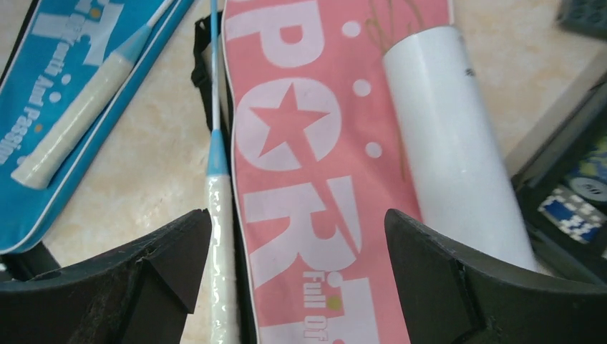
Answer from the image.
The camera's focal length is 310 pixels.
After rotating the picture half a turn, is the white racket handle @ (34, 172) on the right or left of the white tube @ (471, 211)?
Right.
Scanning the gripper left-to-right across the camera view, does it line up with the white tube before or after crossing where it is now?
After.
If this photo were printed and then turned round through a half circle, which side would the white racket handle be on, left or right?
Right.
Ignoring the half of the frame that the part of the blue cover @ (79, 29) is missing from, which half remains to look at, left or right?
Left.
